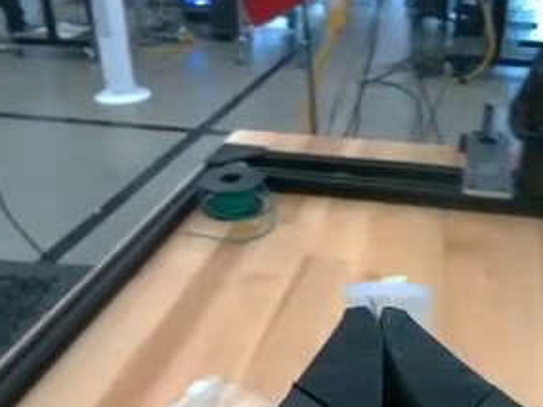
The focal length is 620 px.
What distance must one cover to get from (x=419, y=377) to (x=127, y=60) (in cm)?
367.3

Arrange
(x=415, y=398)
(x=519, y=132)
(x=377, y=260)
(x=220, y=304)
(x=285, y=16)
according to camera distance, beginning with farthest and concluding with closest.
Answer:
1. (x=285, y=16)
2. (x=519, y=132)
3. (x=377, y=260)
4. (x=220, y=304)
5. (x=415, y=398)

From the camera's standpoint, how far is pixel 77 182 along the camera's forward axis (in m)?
2.616

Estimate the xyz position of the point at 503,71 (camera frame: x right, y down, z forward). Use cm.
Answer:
(139.0, -78.6, 363.4)

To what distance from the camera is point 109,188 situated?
256.3 centimetres

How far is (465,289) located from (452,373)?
47.1cm

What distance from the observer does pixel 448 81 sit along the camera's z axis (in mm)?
3543

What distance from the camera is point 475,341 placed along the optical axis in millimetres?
460

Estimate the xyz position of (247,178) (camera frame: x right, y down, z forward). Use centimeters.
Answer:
(-2.4, -2.6, 67.5)

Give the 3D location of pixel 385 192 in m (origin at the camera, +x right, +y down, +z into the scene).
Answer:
(0.125, -0.012, 0.673)

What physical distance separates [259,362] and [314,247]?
0.171 meters

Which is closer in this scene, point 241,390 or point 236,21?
point 241,390

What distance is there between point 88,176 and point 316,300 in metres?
2.305

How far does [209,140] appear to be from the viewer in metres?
2.995

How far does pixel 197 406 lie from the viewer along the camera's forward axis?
0.415 m

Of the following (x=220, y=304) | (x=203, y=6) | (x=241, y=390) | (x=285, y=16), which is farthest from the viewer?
(x=203, y=6)

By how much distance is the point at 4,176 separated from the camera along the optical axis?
270.8 cm

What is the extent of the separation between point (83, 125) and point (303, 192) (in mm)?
2760

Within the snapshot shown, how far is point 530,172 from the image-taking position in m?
0.620

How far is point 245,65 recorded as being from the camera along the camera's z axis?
164.93 inches

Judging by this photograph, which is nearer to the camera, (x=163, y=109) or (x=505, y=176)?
(x=505, y=176)

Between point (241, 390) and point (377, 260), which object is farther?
point (377, 260)

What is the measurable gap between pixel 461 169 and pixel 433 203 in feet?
0.244
